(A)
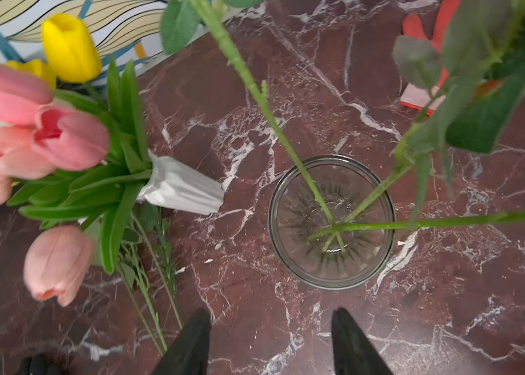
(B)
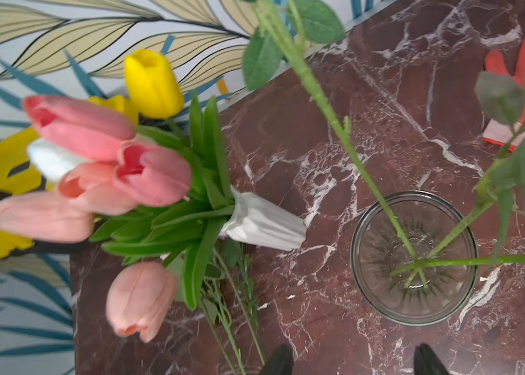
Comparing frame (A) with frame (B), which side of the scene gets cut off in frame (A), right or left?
left
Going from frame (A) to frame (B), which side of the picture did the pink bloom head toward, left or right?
right
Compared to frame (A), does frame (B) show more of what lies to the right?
no
